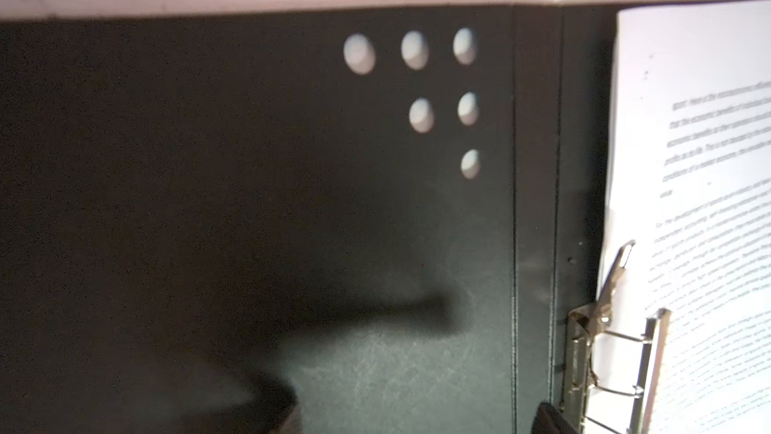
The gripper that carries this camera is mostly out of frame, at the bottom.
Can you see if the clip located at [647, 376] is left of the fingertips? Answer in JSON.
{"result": false}
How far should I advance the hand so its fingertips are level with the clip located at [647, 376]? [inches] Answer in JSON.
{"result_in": 1.0}
